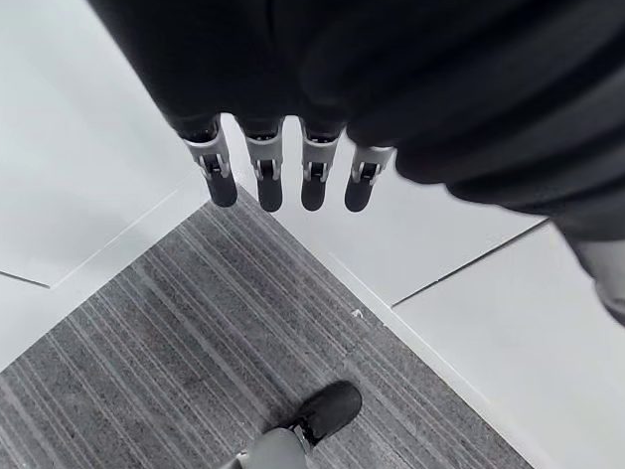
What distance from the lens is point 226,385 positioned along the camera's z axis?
1.863ft

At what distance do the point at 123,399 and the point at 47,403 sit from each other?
146mm

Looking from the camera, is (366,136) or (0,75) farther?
(0,75)

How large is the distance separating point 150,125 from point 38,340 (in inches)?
19.99

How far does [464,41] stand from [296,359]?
1.961 ft

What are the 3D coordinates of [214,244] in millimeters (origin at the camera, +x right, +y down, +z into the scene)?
(-209, 21, 644)

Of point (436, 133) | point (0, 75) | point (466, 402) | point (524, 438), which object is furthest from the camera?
point (466, 402)

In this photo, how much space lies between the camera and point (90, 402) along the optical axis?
0.562 meters

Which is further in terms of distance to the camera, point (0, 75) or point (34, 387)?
point (34, 387)

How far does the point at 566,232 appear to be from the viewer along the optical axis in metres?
0.082

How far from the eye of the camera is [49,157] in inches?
14.05

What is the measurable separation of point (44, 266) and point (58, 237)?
0.066 m

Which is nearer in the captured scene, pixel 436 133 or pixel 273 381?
pixel 436 133

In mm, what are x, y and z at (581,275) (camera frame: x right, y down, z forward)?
(174, 27, 190)

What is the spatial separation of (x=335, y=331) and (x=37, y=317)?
0.551 meters

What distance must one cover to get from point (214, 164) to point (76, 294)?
2.053ft

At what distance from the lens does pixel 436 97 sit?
0.187ft

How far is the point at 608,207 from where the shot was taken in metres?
0.070

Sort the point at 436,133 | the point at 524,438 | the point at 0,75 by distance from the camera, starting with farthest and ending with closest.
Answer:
the point at 524,438, the point at 0,75, the point at 436,133

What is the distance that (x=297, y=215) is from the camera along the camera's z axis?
518mm

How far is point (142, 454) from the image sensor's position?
1.766 feet

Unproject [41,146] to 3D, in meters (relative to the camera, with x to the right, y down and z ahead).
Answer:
(-0.301, -0.098, 0.341)

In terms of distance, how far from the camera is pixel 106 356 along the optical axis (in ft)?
1.917
